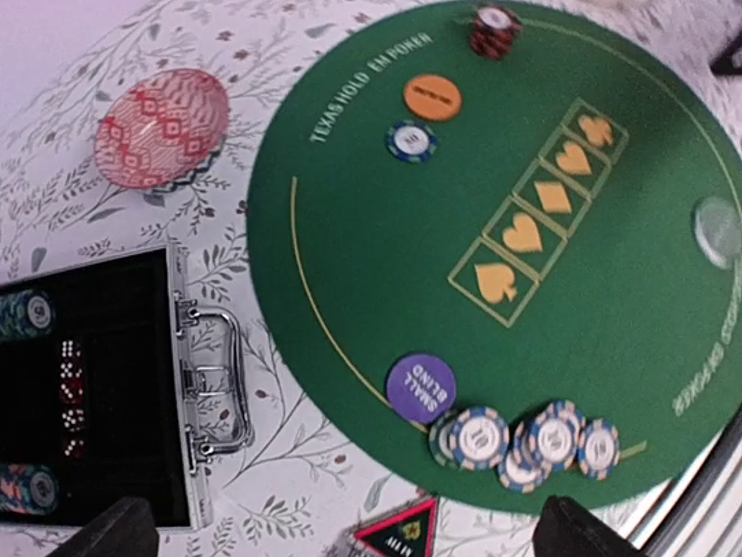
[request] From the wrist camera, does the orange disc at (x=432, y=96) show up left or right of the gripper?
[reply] right
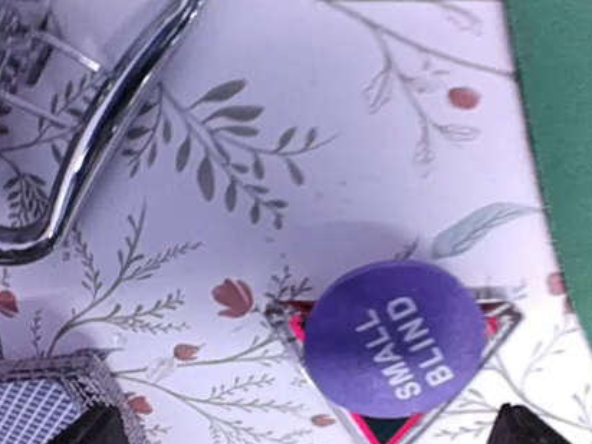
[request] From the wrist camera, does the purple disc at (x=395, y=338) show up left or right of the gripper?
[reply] right
